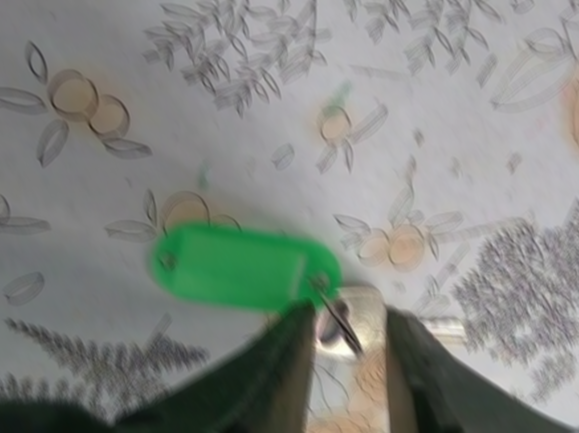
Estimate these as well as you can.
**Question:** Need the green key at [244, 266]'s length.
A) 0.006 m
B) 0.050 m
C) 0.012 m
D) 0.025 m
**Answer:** B

